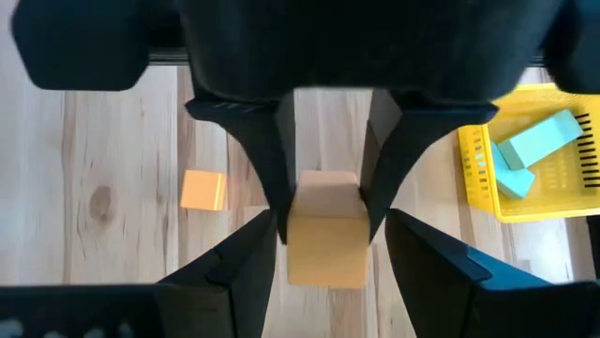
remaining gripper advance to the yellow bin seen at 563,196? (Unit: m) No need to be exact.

0.18

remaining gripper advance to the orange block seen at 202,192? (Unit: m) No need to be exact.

0.13

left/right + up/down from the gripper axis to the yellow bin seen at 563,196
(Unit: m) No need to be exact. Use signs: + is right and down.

0.25, 0.08

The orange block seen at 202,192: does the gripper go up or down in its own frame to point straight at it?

down

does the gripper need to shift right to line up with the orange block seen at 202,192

no

